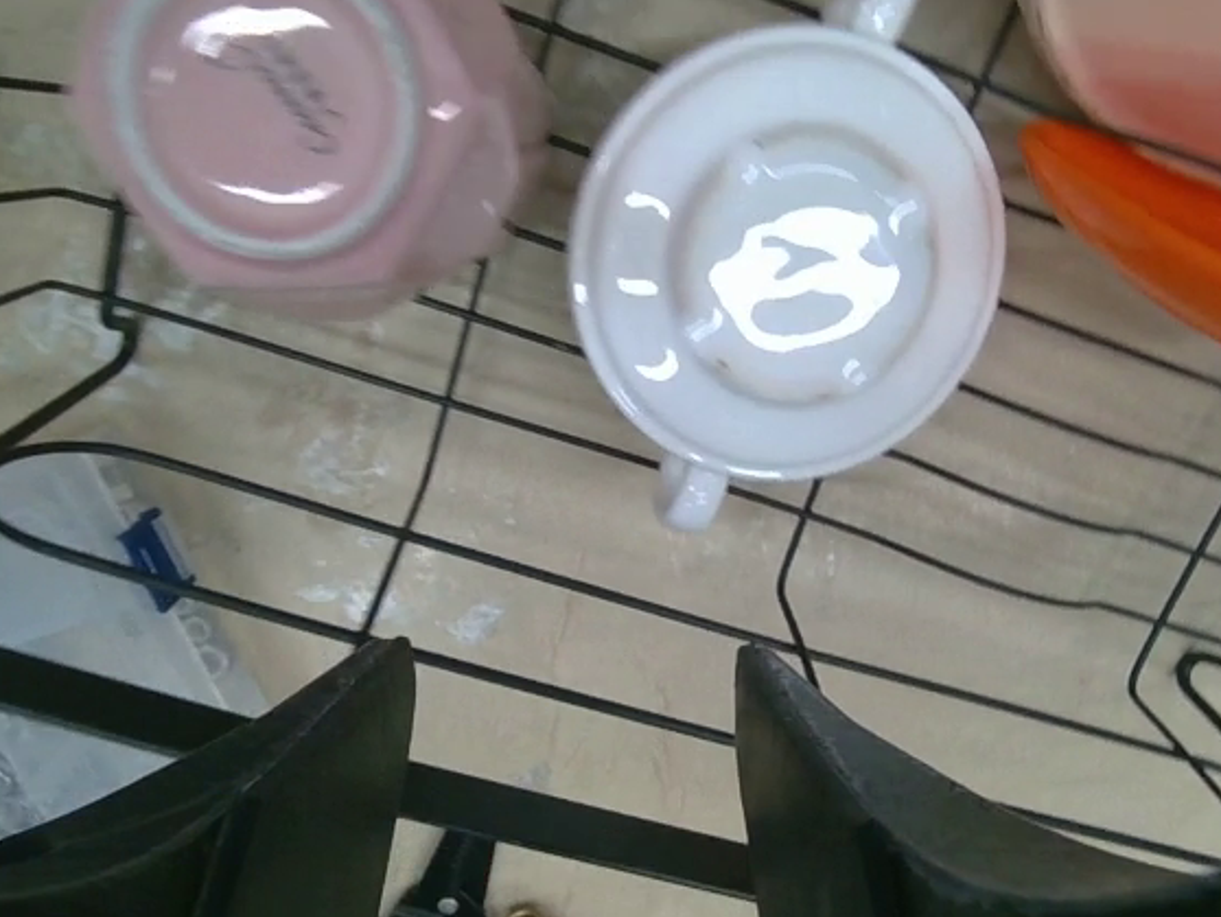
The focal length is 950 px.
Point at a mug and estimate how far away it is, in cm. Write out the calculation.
Location: (788, 213)
Endpoints: (580, 334), (991, 166)
Apparent span = sqrt((991 - 580)^2 + (334 - 166)^2) = 444 px
True span: about 10.4 cm
Depth = focal length * true span / apparent span = 950 * 10.4 / 444 = 22.3 cm
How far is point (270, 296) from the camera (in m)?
0.159
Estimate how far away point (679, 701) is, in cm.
34.7
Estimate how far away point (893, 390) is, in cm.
23.2
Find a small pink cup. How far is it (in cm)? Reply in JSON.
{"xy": [314, 103], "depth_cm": 14.2}
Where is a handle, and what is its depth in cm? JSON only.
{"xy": [692, 486], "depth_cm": 24.9}
